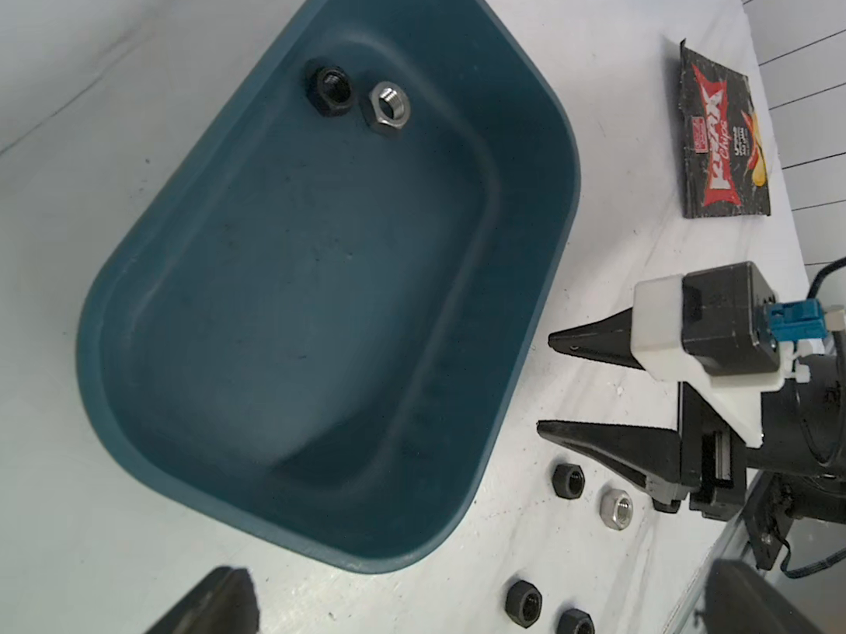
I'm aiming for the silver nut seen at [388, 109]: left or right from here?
For the silver nut seen at [388, 109], it's left.

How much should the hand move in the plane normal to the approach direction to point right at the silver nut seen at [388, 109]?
Move the gripper 4.3 cm left and 4.0 cm up.

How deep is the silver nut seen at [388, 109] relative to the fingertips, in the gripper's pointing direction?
24.2 cm more.

